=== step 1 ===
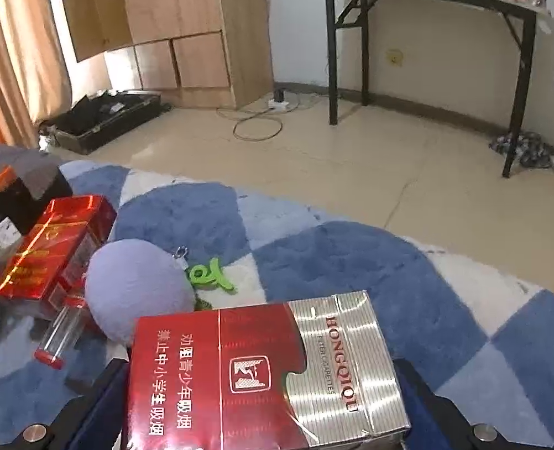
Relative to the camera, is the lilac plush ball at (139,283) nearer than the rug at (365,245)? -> Yes.
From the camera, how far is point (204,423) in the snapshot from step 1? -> Around 8.8 centimetres.
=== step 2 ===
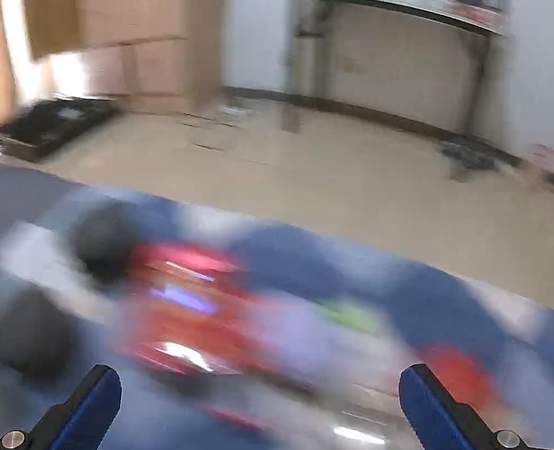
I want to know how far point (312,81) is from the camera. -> 188.7 centimetres from the camera.
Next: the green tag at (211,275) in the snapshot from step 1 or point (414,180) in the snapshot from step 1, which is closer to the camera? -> Pretty sure it's the green tag at (211,275) in the snapshot from step 1.
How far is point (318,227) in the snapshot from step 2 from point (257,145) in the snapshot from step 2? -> Somewhere around 60.0 centimetres.
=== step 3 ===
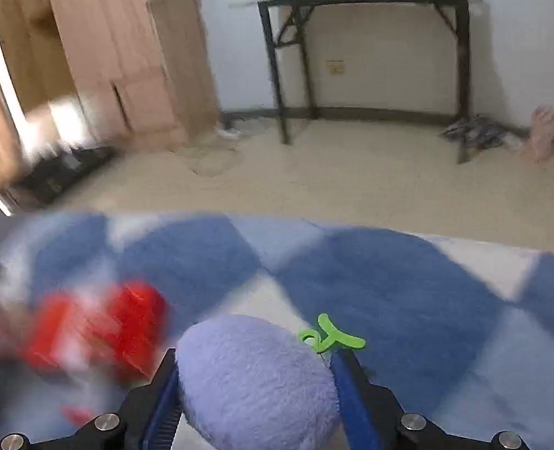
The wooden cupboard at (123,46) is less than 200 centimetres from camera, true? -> Yes.
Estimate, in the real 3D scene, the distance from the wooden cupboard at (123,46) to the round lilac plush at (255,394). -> Close to 189.2 centimetres.
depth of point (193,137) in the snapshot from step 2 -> Point (193,137) in the snapshot from step 2 sits about 159.8 centimetres away.
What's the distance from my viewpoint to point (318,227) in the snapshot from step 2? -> Approximately 117.2 centimetres.
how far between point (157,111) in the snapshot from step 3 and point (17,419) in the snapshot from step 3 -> Around 173.8 centimetres.
